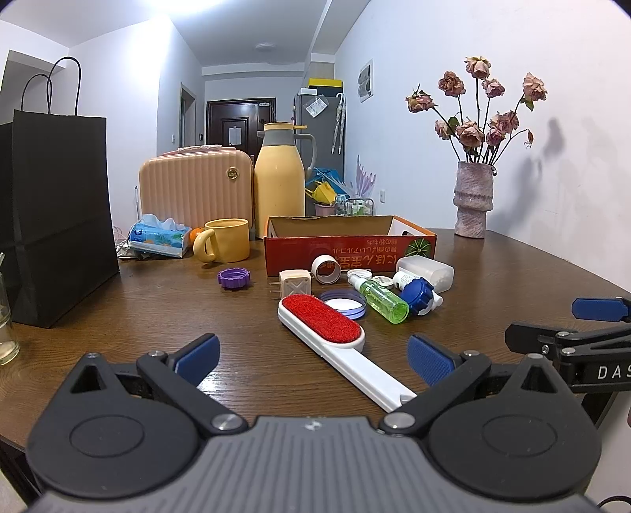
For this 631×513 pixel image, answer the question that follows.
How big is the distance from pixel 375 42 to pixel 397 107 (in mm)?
798

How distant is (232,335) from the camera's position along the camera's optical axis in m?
0.338

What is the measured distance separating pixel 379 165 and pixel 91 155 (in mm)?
2088

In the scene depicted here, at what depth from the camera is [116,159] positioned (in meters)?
2.373

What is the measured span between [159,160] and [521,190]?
1129mm

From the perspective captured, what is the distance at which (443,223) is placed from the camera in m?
1.397

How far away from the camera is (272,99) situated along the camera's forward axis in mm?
4371

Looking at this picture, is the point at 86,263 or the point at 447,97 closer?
the point at 86,263

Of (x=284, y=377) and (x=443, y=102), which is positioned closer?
(x=284, y=377)

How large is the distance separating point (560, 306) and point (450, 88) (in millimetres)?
596

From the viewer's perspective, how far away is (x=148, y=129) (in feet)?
7.748

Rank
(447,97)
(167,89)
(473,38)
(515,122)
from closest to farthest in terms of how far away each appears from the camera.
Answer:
1. (515,122)
2. (473,38)
3. (447,97)
4. (167,89)

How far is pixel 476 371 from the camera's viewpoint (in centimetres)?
7.9

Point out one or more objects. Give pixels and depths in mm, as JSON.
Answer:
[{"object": "brown table", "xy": [118, 316], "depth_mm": 361}, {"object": "white lint brush", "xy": [335, 339], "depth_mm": 286}]

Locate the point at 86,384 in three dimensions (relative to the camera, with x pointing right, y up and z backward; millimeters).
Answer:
(-74, -39, -68)

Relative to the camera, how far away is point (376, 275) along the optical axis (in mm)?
533

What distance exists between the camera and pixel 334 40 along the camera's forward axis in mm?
2818

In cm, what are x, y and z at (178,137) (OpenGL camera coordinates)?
(-169.1, 156.7, -315.4)
